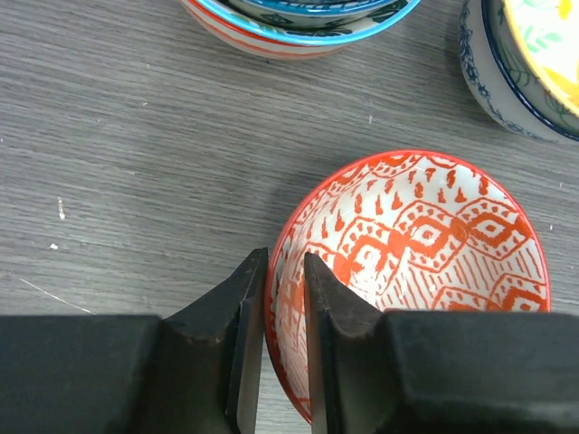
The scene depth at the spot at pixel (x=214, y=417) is 6.8cm.
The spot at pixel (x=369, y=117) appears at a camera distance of 19.4cm.
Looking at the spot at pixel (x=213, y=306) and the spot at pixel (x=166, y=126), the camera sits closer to the spot at pixel (x=213, y=306).
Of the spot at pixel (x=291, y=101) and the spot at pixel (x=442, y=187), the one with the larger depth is the spot at pixel (x=291, y=101).
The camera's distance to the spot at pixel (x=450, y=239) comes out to 16.6cm.
